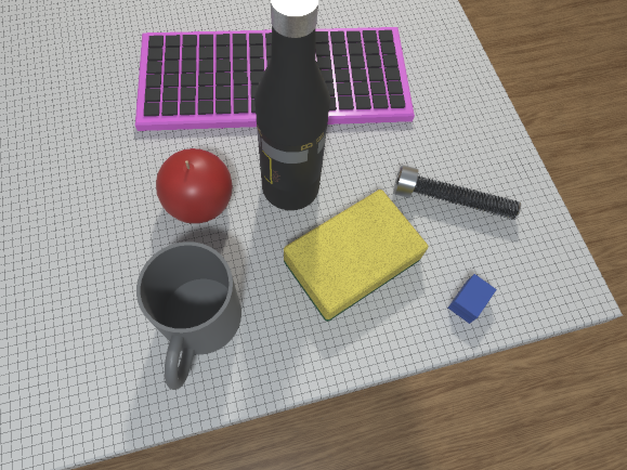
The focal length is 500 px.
Input: Is the keyboard at pixel (x=236, y=63) further away from the camera than the block at pixel (x=472, y=299)?
Output: yes
Input: If you measured straight from the mug at pixel (x=188, y=301) to the block at pixel (x=472, y=299) with a ruler, what would you get? Answer in a sentence.
Output: The distance of the mug at pixel (x=188, y=301) from the block at pixel (x=472, y=299) is about 26.0 cm.
Input: Taking 20 cm as the threshold, is the mug at pixel (x=188, y=301) beyond it from the camera?
Output: yes
Input: What depth does the camera see the surface at (x=625, y=185) at? Answer in a sentence.
Output: From where the picture was taken, the surface at (x=625, y=185) is about 147.6 cm away.
